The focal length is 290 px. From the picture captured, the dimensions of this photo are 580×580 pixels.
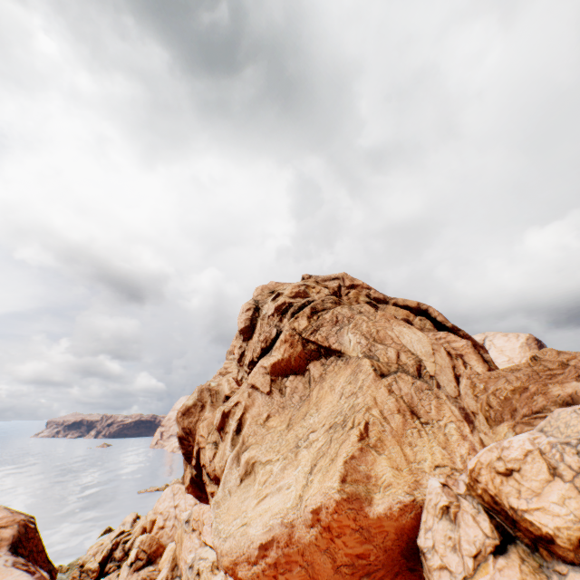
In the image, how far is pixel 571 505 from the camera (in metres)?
11.2

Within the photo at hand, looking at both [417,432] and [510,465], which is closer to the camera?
[510,465]

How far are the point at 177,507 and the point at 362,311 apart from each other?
43965mm

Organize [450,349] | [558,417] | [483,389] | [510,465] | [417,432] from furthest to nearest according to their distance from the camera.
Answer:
[450,349] → [483,389] → [417,432] → [558,417] → [510,465]

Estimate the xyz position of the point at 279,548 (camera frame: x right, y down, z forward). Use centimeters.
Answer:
(-52, 1300, 1457)

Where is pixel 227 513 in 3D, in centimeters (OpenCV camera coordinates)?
(-358, 1288, 1672)

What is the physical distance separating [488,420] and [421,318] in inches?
546

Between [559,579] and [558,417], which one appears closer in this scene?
[559,579]

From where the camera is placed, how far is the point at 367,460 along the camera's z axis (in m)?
16.6

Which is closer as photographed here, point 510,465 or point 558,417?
point 510,465

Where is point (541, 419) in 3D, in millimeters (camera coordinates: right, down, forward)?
(15027, 7716, 17328)

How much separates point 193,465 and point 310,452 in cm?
1447

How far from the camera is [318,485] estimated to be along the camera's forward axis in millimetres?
15578

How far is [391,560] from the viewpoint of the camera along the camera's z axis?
14.8 m

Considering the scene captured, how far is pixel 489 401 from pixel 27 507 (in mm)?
101651

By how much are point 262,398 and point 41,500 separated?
92774 mm

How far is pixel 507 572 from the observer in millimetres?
11242

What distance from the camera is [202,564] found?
27.5 m

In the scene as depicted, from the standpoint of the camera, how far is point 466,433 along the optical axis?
61.7 feet

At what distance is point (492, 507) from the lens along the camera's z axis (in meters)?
13.4

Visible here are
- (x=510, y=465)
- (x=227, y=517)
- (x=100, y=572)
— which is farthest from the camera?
(x=100, y=572)

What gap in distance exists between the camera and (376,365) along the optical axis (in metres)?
22.4

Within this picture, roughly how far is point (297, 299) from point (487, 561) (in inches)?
845
